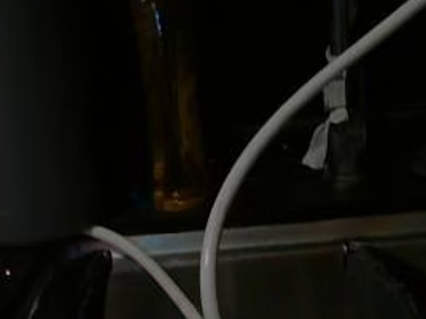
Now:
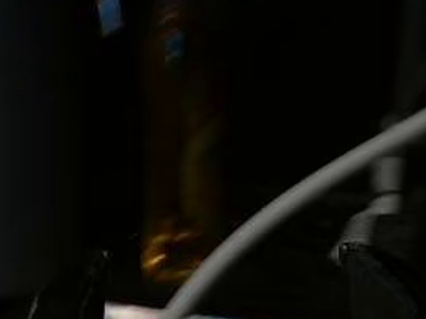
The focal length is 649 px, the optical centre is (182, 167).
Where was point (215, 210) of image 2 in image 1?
[201, 146]
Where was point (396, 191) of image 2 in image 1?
[345, 103]
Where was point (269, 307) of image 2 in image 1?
[258, 213]
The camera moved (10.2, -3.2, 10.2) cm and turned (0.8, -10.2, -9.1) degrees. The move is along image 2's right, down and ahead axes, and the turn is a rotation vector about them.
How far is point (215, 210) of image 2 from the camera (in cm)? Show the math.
Same point in image 1: (201, 146)
Lens distortion: small
Corrected for the turn = (201, 146) rotated by (-0.8, 10.2, 9.1) degrees = (320, 167)
Parallax in x = 320 - 215 = 105 px
Pixels from centre = 320 - 182 = 138 px
Depth = (focal length × move right - pixels from centre × move ahead) / parallax = (649 × 10.2 - 138 × 10.2) / 105 = (6619.8 - 1407.6) / 105 = 5212.2 / 105 = 49.6 cm
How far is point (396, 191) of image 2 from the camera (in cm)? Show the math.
Same point in image 1: (345, 103)
Lens distortion: small
Corrected for the turn = (345, 103) rotated by (-0.8, 10.2, 9.1) degrees = (482, 146)
Parallax in x = 482 - 396 = 86 px
Pixels from centre = 482 - 182 = 300 px
Depth = (focal length × move right - pixels from centre × move ahead) / parallax = (649 × 10.2 - 300 × 10.2) / 86 = (6619.8 - 3060) / 86 = 3559.8 / 86 = 41.4 cm
